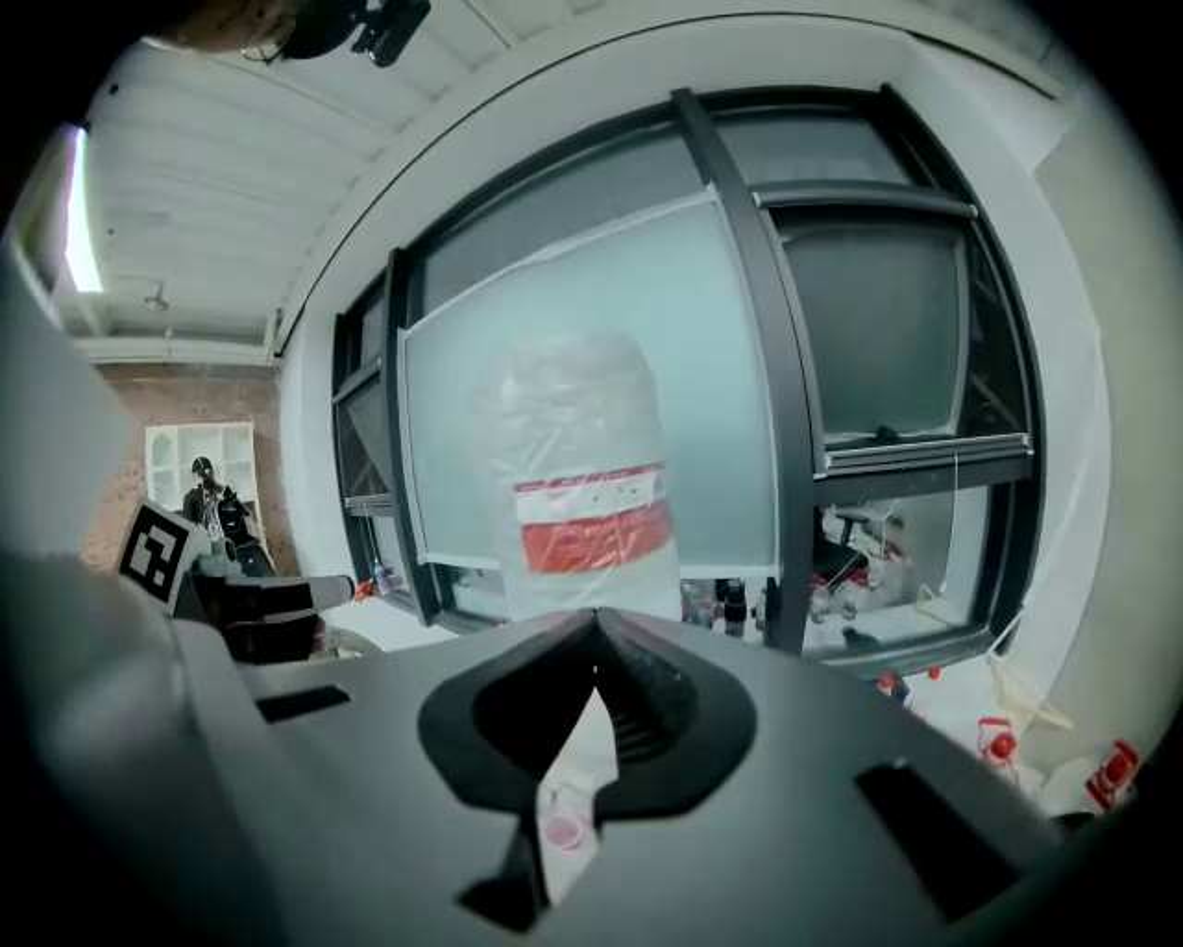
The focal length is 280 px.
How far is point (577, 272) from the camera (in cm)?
88.3
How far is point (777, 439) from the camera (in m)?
0.650
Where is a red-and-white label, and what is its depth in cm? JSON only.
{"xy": [594, 520], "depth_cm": 27.4}
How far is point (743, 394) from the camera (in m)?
0.727
